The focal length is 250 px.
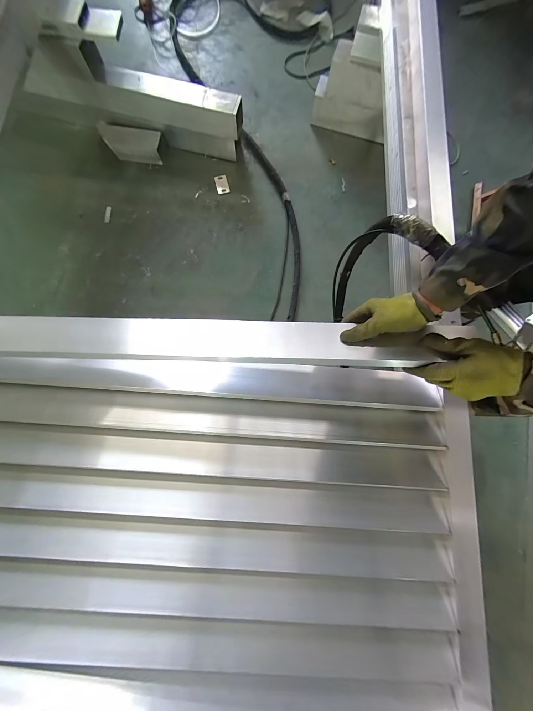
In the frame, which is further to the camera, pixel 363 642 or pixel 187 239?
pixel 187 239

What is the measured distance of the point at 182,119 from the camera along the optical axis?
100.2cm

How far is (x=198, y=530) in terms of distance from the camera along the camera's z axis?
472 millimetres

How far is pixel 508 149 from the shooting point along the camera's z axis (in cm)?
120.1

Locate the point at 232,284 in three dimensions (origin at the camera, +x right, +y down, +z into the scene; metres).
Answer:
(-0.146, -0.304, 1.048)

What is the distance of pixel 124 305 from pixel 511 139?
2034mm

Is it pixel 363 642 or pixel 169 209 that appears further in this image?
pixel 169 209

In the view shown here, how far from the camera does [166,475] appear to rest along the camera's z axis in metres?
0.487

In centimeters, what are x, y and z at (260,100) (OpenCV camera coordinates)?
(-2.9, -126.5, 122.4)

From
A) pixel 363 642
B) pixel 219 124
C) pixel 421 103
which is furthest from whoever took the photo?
pixel 219 124

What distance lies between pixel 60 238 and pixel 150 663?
134.7 cm

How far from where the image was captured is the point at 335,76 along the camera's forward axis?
99.0 cm

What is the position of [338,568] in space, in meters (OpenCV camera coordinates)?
(0.131, 0.388, 0.448)

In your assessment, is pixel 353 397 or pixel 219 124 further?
pixel 219 124

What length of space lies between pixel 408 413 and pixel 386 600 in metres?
0.344

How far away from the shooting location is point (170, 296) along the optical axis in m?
1.049

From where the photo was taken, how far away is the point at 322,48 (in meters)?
1.268

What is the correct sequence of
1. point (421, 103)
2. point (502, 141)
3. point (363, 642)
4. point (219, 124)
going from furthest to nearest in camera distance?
1. point (502, 141)
2. point (219, 124)
3. point (421, 103)
4. point (363, 642)

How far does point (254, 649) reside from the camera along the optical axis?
0.428 m

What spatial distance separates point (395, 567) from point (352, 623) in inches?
4.68

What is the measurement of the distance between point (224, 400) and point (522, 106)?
7.033ft

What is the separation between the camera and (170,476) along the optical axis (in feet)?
1.597

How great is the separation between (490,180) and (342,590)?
1.776 m
